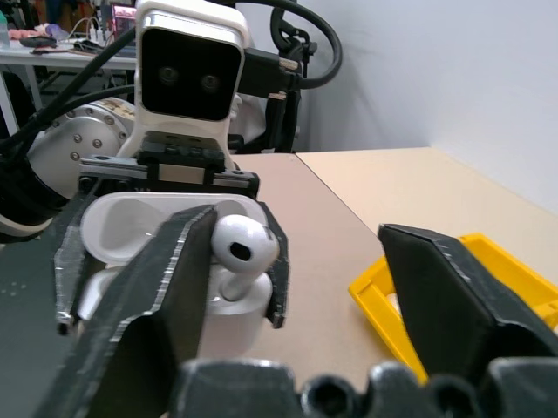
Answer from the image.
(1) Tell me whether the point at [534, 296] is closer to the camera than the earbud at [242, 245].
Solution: No.
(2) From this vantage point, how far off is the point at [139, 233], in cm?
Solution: 10.7 cm.
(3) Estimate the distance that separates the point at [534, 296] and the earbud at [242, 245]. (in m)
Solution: 0.415 m.
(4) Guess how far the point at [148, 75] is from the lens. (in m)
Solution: 0.134 m.
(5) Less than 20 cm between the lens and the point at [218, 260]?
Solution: Yes.
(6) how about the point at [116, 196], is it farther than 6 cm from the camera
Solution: Yes.
